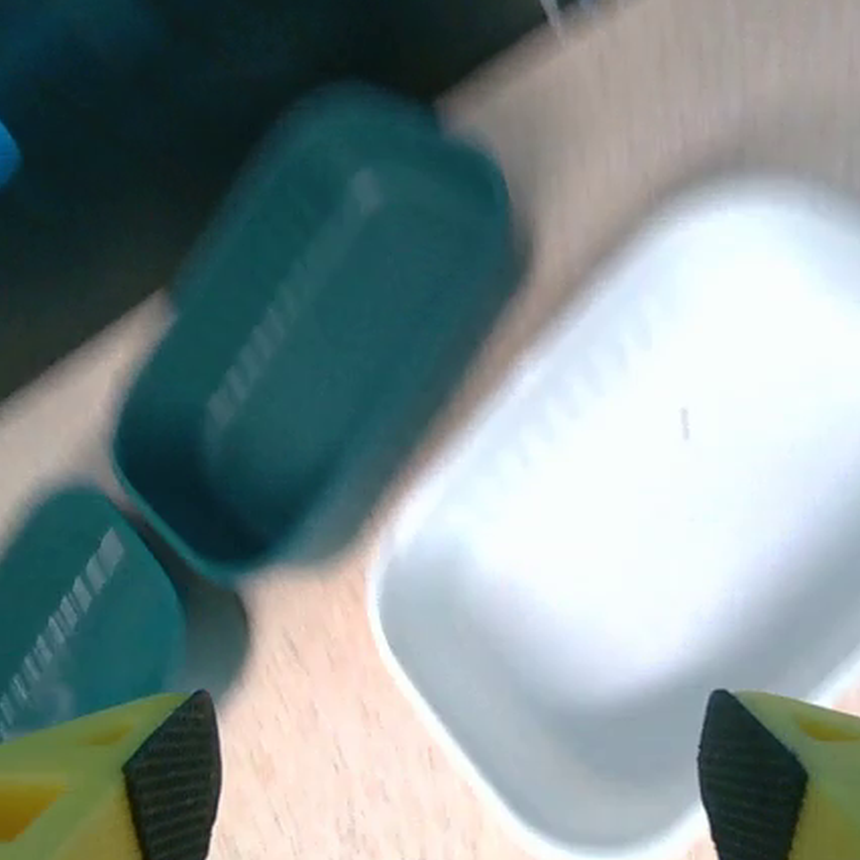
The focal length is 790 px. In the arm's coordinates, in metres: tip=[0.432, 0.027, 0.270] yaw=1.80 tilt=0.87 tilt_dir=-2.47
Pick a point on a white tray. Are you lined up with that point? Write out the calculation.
White tray: pixel (406, 612)
Where the gripper would land, going straight down: (749, 699)
Offset right in the image ≈ -0.129 m
Offset up in the image ≈ 0.035 m
Image right, in the arm's axes = (cos(yaw), sin(yaw)) = (cos(1.80), sin(1.80)) = (-0.227, 0.974)
Image up, in the arm's axes = (-sin(yaw), cos(yaw)) = (-0.974, -0.227)
Move = offset right × image right + offset up × image up = -0.129 × (-0.227, 0.974) + 0.035 × (-0.974, -0.227) = (-0.005, -0.134) m
Goal = tip + move = (0.432, 0.027) + (-0.005, -0.134) = (0.427, -0.107) m
Distance to move = √((-0.005)² + (-0.134)²) = 0.134 m
Lined up (within 0.02 m)? 0.134 ≥ 0.02, so no
